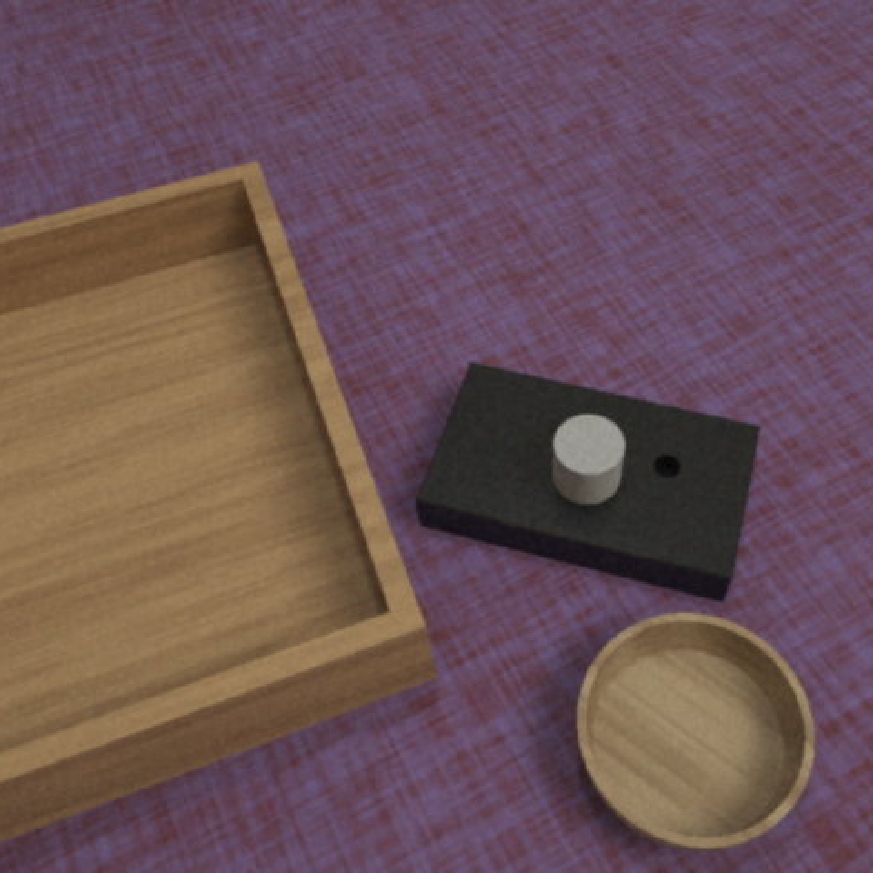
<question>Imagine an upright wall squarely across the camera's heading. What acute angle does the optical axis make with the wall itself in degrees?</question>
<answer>about 34°</answer>
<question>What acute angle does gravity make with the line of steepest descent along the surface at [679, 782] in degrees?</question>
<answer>about 90°</answer>
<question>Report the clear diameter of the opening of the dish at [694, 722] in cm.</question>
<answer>about 4.6 cm</answer>
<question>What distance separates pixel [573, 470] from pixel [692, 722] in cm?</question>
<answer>about 6.3 cm</answer>
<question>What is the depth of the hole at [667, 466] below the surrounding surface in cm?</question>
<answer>about 0.6 cm</answer>
